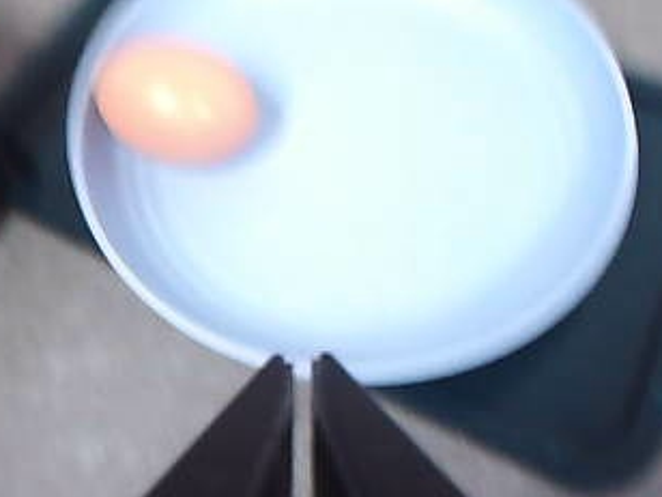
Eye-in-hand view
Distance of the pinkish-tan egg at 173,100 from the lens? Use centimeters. 33.9 cm
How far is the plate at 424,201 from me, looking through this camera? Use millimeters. 355 mm
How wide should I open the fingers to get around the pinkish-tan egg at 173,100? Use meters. 0.043 m
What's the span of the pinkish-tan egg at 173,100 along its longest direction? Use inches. 2.4 in
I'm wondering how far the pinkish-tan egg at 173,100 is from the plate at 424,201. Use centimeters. 9.8 cm
